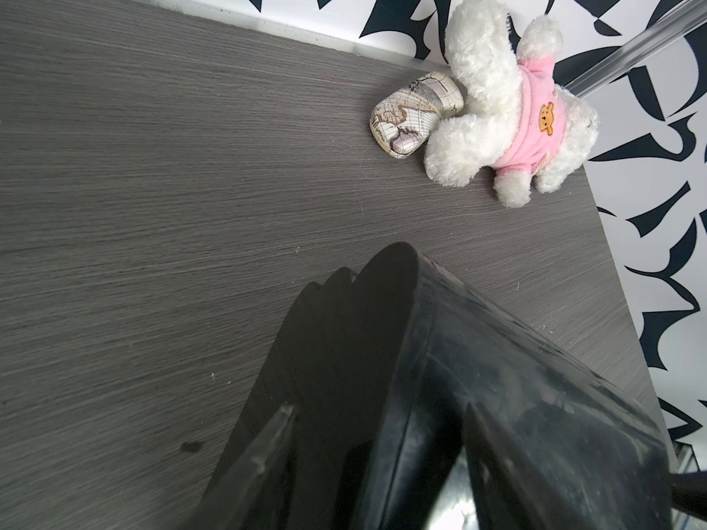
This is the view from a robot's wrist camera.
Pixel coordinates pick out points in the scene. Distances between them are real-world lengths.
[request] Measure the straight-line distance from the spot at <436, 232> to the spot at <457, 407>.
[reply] 294 mm
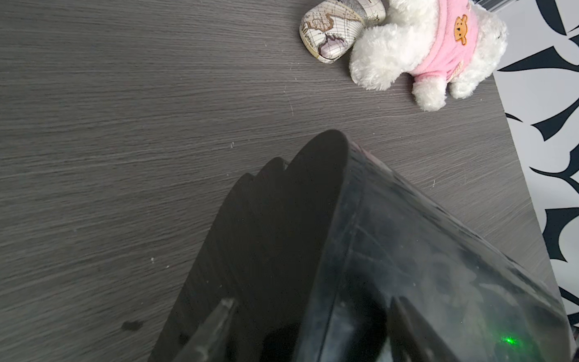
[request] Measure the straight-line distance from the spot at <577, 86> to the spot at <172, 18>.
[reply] 765 mm
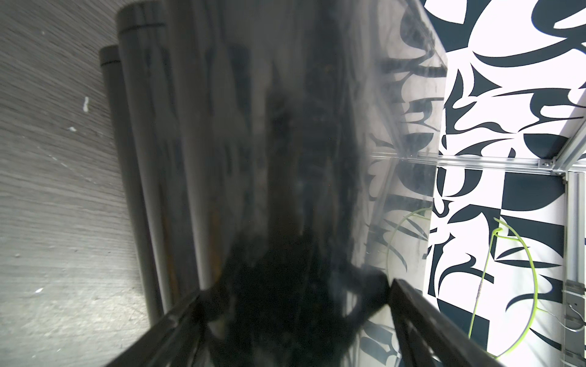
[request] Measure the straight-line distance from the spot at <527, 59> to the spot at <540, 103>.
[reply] 159 mm
